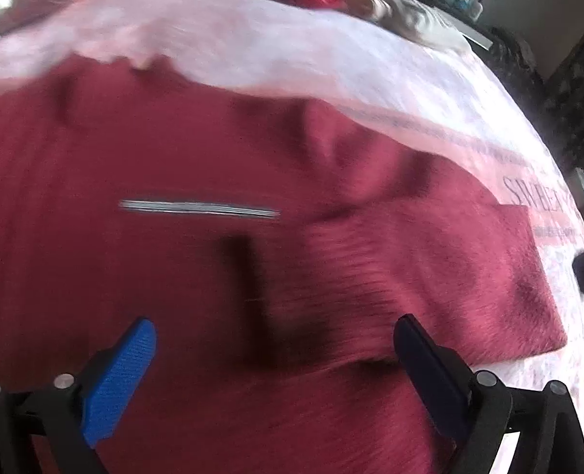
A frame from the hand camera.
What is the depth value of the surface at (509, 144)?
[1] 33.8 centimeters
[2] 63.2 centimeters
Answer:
1
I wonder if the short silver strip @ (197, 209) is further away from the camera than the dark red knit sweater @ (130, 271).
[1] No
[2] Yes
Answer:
2
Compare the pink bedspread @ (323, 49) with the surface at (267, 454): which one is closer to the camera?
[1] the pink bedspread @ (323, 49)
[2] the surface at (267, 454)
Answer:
2
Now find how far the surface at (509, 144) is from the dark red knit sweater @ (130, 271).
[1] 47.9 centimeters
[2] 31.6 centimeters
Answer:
1
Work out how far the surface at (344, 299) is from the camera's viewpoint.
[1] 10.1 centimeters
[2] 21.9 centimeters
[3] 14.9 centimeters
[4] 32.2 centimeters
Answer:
3
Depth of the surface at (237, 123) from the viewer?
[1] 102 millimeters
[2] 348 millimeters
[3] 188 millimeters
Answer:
3
